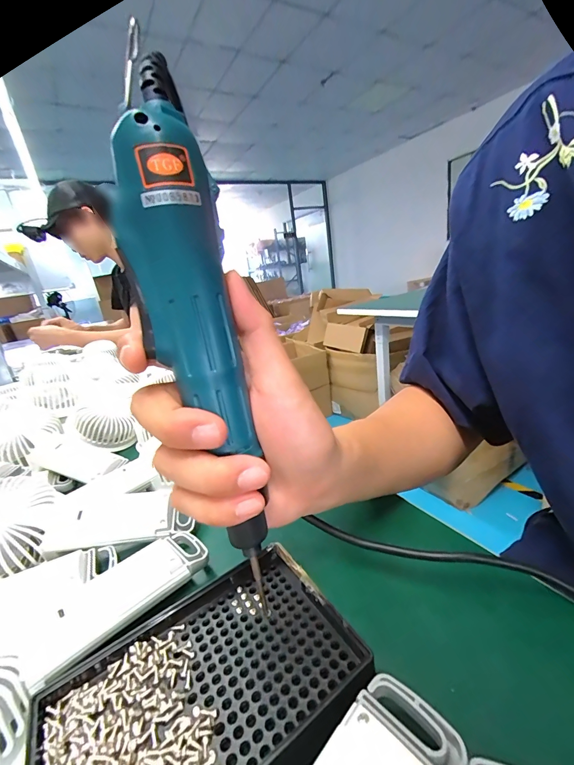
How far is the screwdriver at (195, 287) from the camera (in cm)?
14.8
